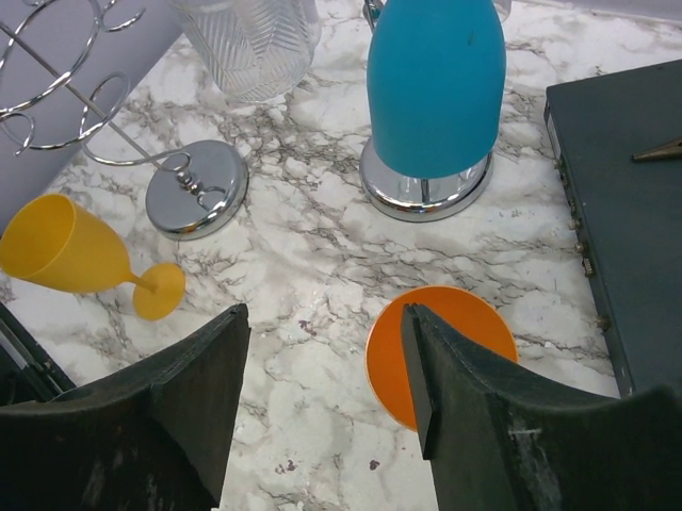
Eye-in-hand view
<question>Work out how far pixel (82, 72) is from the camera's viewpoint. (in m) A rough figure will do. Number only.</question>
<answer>0.68</answer>
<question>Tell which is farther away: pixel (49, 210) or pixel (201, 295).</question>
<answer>pixel (201, 295)</answer>
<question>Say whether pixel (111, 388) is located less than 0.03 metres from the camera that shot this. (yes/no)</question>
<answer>No.</answer>
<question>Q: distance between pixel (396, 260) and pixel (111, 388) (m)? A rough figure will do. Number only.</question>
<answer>0.38</answer>
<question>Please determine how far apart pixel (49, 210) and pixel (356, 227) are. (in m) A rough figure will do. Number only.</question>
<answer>0.30</answer>
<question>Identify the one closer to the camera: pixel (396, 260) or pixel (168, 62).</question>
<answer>pixel (396, 260)</answer>
